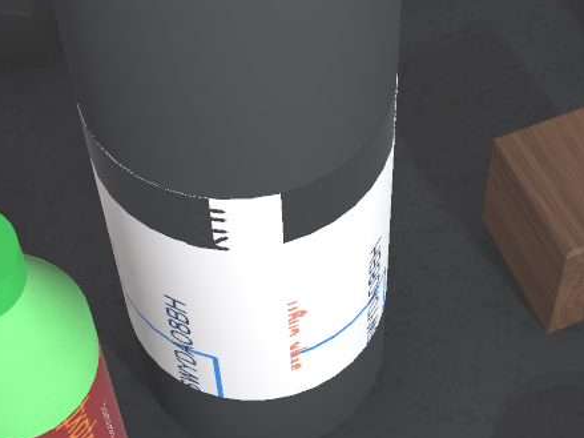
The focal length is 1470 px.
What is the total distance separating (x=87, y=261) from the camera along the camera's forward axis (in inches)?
21.74

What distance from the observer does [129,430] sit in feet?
1.684

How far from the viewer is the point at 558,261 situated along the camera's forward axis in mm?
494

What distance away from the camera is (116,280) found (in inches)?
21.55

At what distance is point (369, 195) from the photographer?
409 millimetres

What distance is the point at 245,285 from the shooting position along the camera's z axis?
414 millimetres

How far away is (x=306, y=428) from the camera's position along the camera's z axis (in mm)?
499

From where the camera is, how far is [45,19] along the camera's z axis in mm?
599

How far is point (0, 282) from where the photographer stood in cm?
37.7
